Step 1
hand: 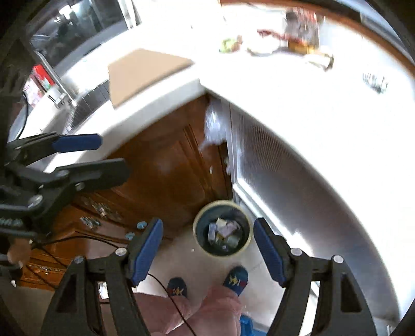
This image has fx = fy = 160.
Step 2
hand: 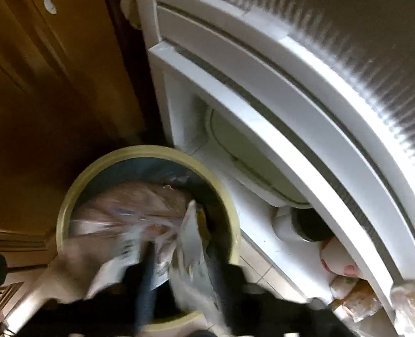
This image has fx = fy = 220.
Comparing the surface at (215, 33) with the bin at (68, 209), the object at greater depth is the bin at (68, 209).
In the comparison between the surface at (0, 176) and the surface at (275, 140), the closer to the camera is the surface at (275, 140).
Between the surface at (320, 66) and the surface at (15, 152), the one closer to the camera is the surface at (320, 66).
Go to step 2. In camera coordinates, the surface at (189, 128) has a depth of 296 millimetres.
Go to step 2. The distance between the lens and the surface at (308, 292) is 350 millimetres.
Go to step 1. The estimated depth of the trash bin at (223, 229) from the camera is 764 millimetres.
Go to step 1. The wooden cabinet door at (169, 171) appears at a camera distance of 380 millimetres.
